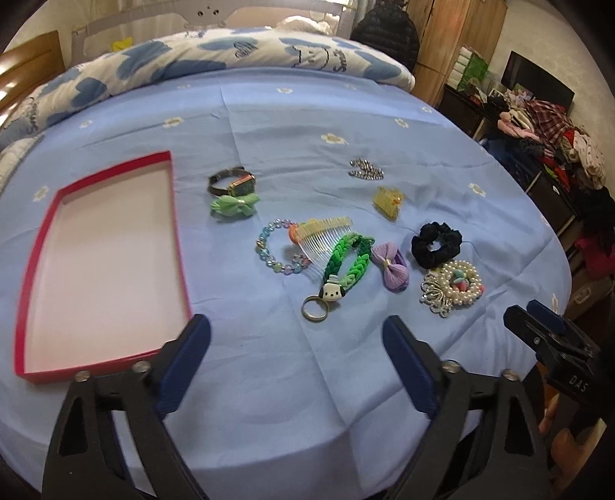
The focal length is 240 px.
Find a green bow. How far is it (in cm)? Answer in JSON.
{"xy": [227, 205], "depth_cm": 23.9}
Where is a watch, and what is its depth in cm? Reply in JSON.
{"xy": [244, 184], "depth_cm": 27.4}
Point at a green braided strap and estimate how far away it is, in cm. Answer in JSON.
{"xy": [353, 240], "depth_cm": 23.9}
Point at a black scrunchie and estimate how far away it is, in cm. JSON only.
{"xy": [428, 259], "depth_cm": 23.1}
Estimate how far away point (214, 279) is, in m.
0.205
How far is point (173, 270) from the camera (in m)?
0.201
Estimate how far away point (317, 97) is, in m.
0.559
